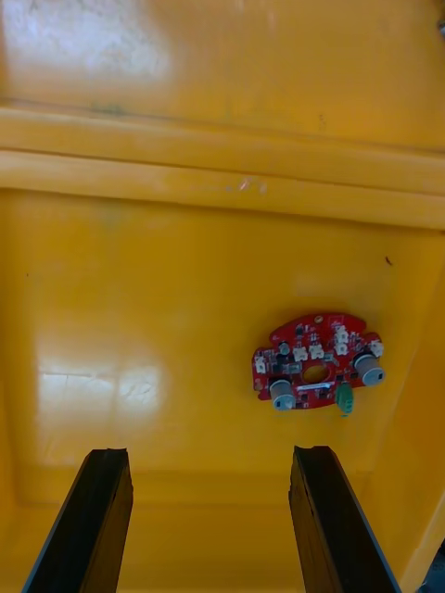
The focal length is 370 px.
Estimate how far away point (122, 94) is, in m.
0.194
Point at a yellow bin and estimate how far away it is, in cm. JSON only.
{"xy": [129, 153], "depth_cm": 14.8}
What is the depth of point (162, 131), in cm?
14.5
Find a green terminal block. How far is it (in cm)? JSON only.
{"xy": [343, 396], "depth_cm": 26.3}
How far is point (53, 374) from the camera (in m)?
0.257
